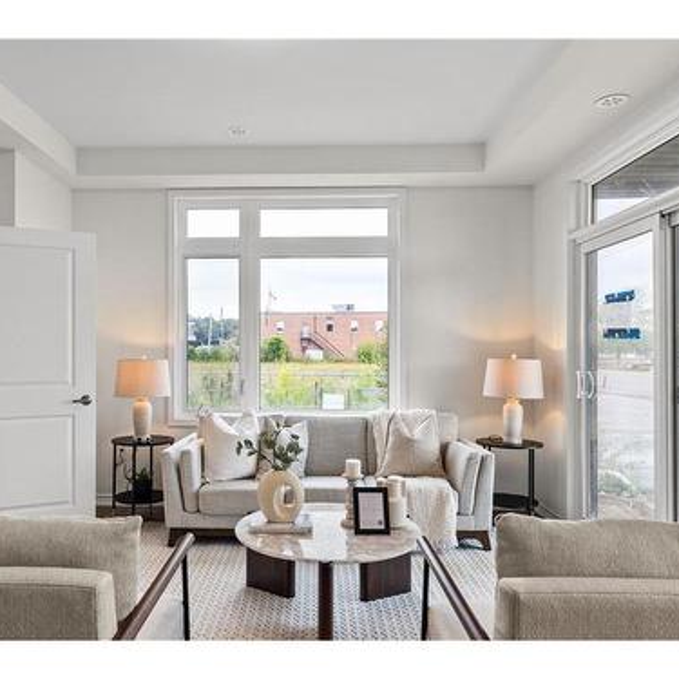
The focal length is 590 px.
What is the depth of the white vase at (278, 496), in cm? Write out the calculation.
Endpoints: (281, 470), (281, 523)
Real span ≈ 25.1 cm
Span in the image = 523 - 470 = 53 px
Distance from the camera = focal length × real span / span in the image = 590 × 25.1 / 53 = 279.4 cm
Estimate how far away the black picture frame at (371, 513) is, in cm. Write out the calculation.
Endpoints: (369, 486), (369, 534)
Real span ≈ 21.7 cm
Span in the image = 534 - 486 = 48 px
Distance from the camera = focal length × real span / span in the image = 590 × 21.7 / 48 = 266.7 cm
